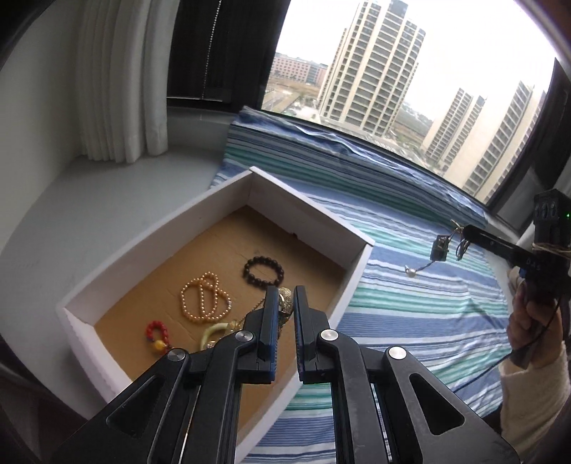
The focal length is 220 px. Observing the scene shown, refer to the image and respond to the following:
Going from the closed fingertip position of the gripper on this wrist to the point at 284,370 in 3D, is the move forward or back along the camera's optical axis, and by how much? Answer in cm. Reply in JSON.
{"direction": "forward", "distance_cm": 17.1}

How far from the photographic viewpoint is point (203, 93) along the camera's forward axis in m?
0.63

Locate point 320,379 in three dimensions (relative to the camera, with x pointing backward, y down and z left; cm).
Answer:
(-6.6, 5.0, -1.3)

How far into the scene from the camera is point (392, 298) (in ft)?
1.51

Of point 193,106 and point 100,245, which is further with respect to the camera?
point 193,106

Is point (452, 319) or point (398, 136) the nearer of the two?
point (452, 319)

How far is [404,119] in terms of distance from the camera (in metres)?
0.67

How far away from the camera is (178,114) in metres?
0.59

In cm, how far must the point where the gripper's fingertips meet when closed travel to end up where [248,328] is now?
4.6

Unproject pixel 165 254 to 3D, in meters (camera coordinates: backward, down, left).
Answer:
(-0.371, 0.034, 0.223)

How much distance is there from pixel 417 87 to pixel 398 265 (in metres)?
0.65

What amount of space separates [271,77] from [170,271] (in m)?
0.68

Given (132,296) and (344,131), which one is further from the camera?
(344,131)

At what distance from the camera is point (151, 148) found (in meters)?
0.58

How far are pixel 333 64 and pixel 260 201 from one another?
54.8cm

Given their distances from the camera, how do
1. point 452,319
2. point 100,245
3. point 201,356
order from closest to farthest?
point 201,356, point 100,245, point 452,319

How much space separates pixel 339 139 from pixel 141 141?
63.5 cm

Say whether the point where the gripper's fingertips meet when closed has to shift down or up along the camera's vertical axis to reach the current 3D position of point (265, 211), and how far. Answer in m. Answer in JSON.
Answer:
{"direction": "up", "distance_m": 0.093}

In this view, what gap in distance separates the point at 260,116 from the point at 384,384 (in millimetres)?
720

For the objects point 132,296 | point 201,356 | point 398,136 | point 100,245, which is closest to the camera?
point 201,356

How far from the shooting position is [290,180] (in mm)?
658

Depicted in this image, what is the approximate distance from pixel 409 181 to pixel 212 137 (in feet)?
2.25

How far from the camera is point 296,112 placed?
0.71 m

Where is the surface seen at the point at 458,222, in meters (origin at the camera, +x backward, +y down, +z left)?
(-0.750, -0.061, -0.771)

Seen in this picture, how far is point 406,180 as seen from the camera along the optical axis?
66.9 cm

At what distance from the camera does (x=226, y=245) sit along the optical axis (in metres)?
0.44

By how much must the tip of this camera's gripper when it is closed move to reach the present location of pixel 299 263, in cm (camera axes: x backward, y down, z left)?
(-32.9, 2.1, -3.4)
